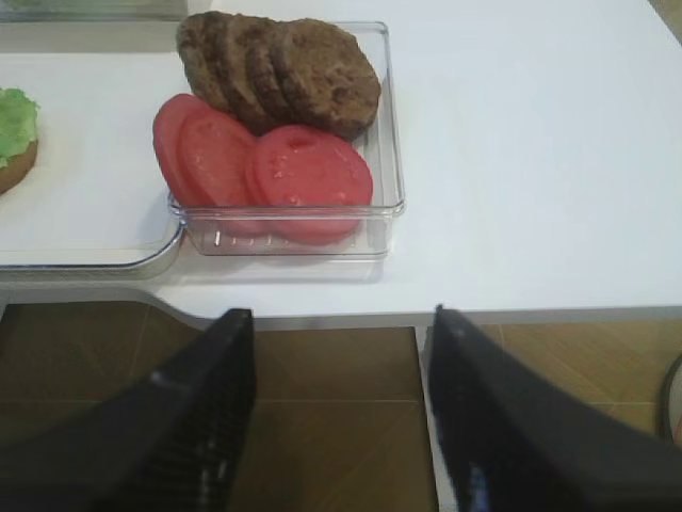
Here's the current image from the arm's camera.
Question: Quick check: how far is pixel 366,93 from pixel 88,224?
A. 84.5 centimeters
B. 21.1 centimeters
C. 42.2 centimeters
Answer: B. 21.1 centimeters

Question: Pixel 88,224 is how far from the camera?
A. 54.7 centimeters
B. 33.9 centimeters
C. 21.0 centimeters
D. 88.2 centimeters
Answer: B. 33.9 centimeters

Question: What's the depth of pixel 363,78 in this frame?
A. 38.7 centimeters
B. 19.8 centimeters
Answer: A. 38.7 centimeters

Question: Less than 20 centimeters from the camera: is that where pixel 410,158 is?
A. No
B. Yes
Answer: A. No

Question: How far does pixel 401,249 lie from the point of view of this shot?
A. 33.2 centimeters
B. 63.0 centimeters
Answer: A. 33.2 centimeters

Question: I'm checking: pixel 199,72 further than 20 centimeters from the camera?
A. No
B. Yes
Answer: B. Yes

